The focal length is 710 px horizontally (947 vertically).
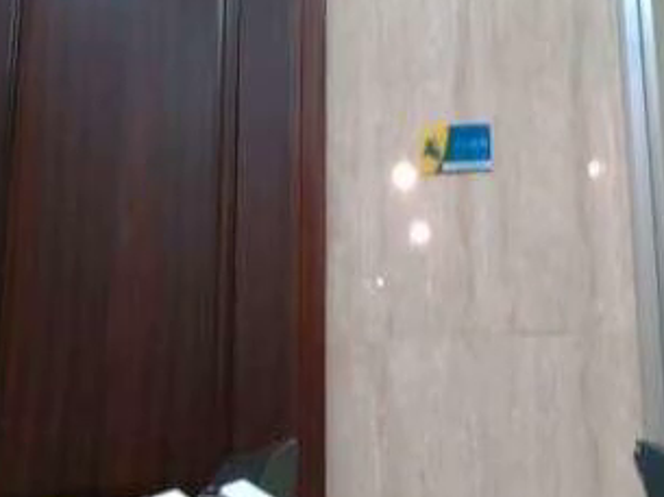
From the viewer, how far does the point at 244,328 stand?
1.278 m

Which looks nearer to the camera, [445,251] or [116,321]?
[445,251]

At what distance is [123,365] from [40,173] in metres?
0.318

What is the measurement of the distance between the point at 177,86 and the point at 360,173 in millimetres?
403

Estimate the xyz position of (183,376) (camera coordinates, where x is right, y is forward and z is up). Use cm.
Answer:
(-25.3, 128.9, -16.6)

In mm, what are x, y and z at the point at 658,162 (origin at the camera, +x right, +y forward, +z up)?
(524, 1073, 104)

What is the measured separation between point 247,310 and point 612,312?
0.626 metres

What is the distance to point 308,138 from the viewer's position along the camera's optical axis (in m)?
1.188

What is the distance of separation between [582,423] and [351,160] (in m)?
0.493

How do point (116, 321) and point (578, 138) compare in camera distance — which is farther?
point (116, 321)

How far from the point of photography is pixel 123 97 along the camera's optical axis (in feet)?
4.540

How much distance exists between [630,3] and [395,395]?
0.628m

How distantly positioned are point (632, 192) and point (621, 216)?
0.035 meters

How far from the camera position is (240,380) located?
4.156 ft

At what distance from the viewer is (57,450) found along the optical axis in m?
1.308

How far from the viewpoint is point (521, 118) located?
3.788ft

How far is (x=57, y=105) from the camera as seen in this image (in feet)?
4.599

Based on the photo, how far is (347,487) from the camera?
3.670 feet

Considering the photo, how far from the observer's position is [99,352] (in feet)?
4.336

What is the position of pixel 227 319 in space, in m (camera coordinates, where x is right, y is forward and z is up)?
(-0.179, 1.288, -0.092)
